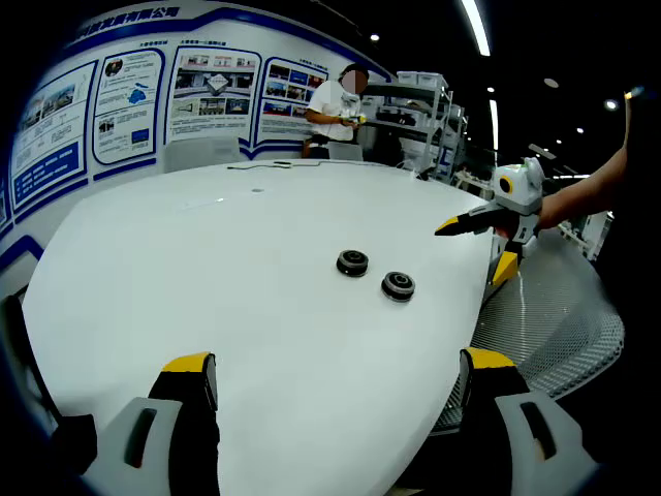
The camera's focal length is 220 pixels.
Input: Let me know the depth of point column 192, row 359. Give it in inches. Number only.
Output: 3.2
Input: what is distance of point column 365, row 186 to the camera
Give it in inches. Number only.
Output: 31.8
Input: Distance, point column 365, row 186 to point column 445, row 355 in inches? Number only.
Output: 28.2
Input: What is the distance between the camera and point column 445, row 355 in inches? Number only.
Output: 7.6
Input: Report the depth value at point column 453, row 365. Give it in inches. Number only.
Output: 7.1
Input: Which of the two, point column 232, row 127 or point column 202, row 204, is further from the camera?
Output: point column 232, row 127
